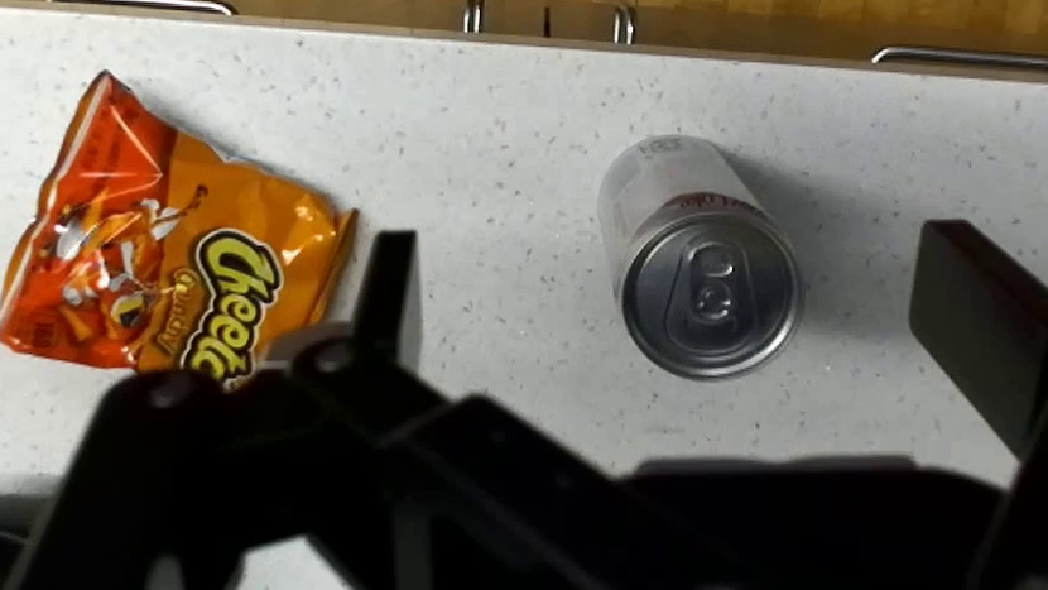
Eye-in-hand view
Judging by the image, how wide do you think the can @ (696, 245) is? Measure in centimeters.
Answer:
5.0 centimeters
